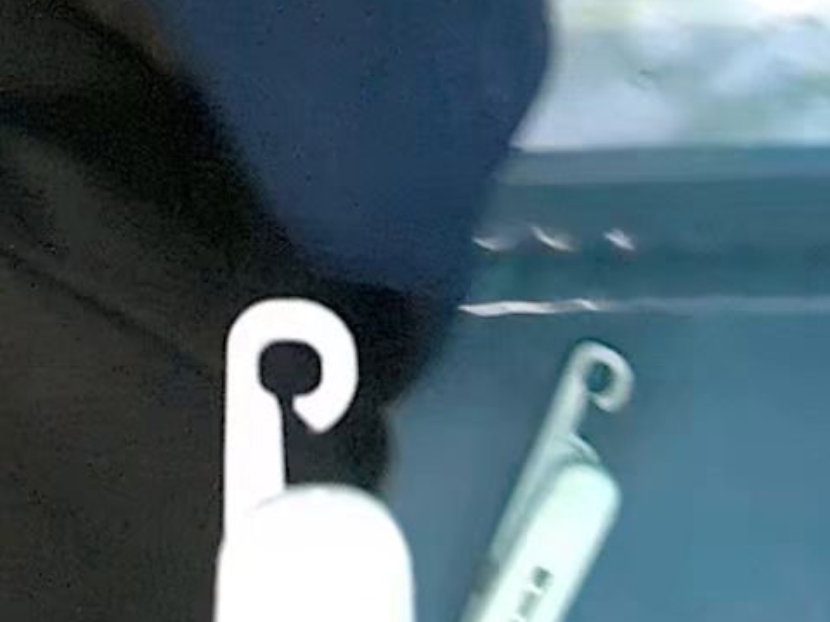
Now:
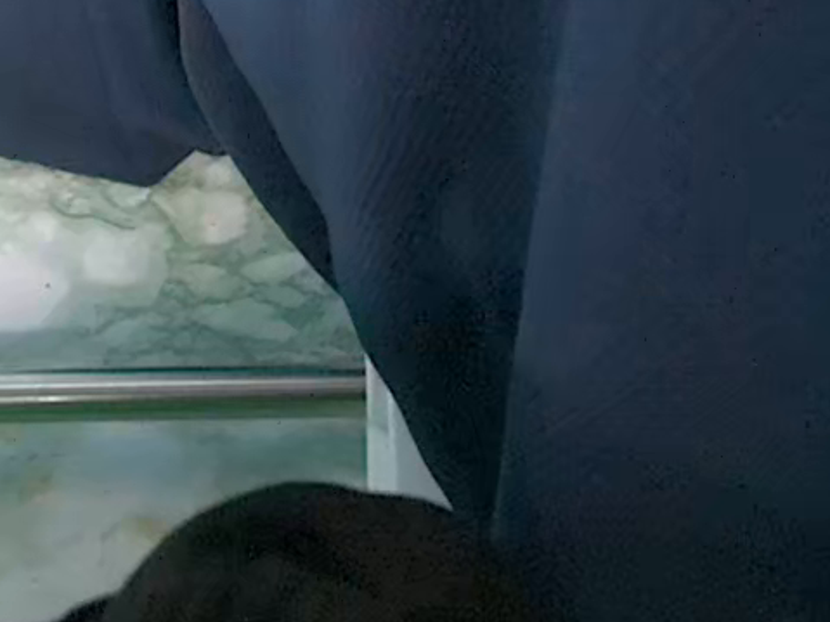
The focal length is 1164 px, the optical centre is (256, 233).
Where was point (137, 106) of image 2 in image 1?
out of view
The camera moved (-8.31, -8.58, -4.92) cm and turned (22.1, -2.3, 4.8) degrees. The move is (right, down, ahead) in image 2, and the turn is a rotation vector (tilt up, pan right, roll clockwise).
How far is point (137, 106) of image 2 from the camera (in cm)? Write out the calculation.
Match in image 1: out of view, so can't triangulate
Depth by eye: about 42.8 cm
